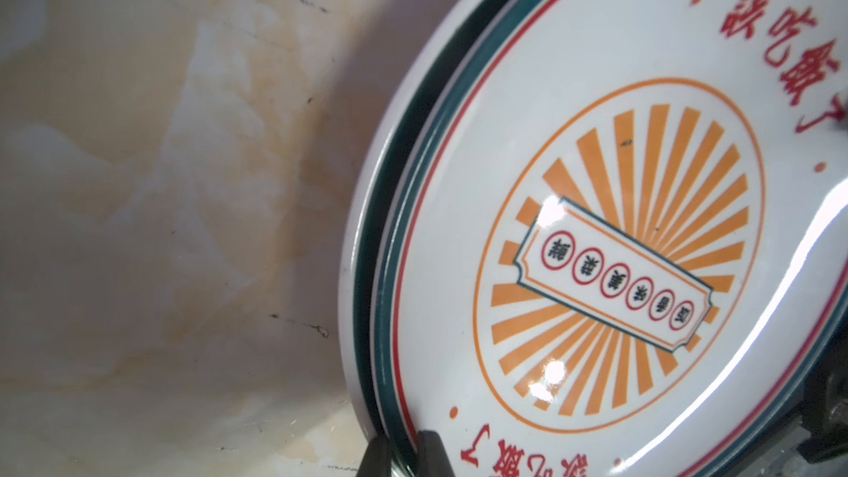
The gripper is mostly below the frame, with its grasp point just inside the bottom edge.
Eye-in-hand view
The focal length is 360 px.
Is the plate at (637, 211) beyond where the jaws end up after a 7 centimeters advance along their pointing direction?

no

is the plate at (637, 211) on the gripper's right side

yes

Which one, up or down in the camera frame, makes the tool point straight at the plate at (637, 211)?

up

